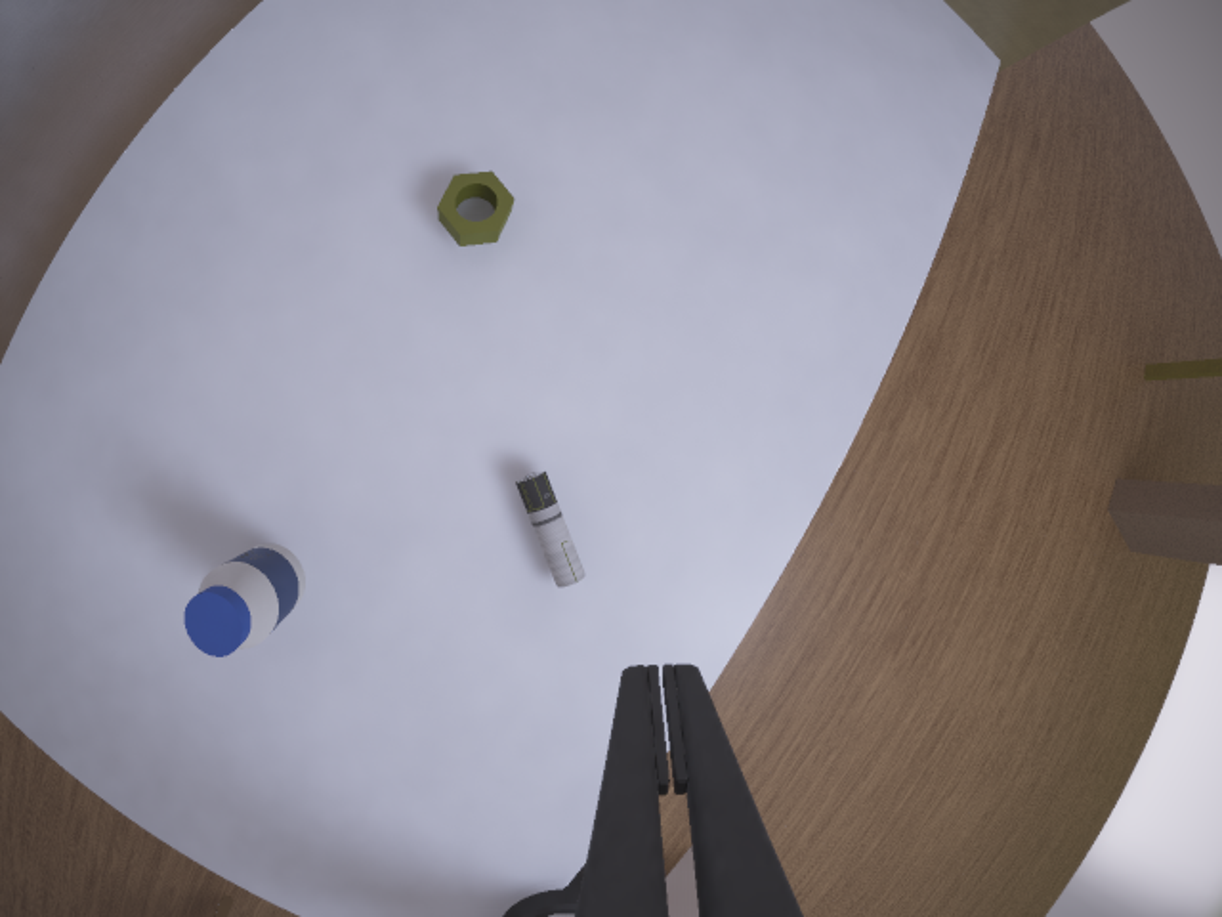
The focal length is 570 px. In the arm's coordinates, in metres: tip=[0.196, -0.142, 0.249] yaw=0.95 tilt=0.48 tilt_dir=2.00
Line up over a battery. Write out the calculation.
Battery: at (550, 530)
Spot straight below the gripper: (528, 522)
Offset right in the image ≈ 0.010 m
Offset up in the image ≈ -0.002 m
Image right, in the arm's axes = (cos(yaw), sin(yaw)) = (cos(0.95), sin(0.95)) = (0.582, 0.813)
Image up, in the arm's axes = (-sin(yaw), cos(yaw)) = (-0.813, 0.582)
Move = offset right × image right + offset up × image up = 0.010 × (0.582, 0.813) + (-0.002) × (-0.813, 0.582) = (0.007, 0.007) m
New position = tip + move = (0.196, -0.142) + (0.007, 0.007) = (0.203, -0.135) m
Distance to move = √(0.007² + 0.007²) = 0.010 m
Already lined up (within 0.02 m)? 0.010 < 0.02, so yes
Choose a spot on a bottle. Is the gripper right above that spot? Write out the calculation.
Bottle: at (245, 600)
Spot straight below the gripper: (528, 522)
Offset right in the image ≈ -0.143 m
Offset up in the image ≈ -0.022 m
Image right, in the arm's axes = (cos(yaw), sin(yaw)) = (cos(0.95), sin(0.95)) = (0.582, 0.813)
Image up, in the arm's axes = (-sin(yaw), cos(yaw)) = (-0.813, 0.582)
Move = offset right × image right + offset up × image up = -0.143 × (0.582, 0.813) + (-0.022) × (-0.813, 0.582) = (-0.065, -0.129) m
New position = tip + move = (0.196, -0.142) + (-0.065, -0.129) = (0.131, -0.271) m
Distance to move = √((-0.065)² + (-0.129)²) = 0.144 m
Lined up (within 0.02 m)? 0.144 ≥ 0.02, so no
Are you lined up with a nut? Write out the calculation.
Nut: at (472, 190)
Spot straight below the gripper: (528, 522)
Offset right in the image ≈ -0.034 m
Offset up in the image ≈ 0.195 m
Image right, in the arm's axes = (cos(yaw), sin(yaw)) = (cos(0.95), sin(0.95)) = (0.582, 0.813)
Image up, in the arm's axes = (-sin(yaw), cos(yaw)) = (-0.813, 0.582)
Move = offset right × image right + offset up × image up = -0.034 × (0.582, 0.813) + 0.195 × (-0.813, 0.582) = (-0.178, 0.086) m
New position = tip + move = (0.196, -0.142) + (-0.178, 0.086) = (0.018, -0.056) m
Distance to move = √((-0.178)² + 0.086²) = 0.198 m
Lined up (within 0.02 m)? 0.198 ≥ 0.02, so no
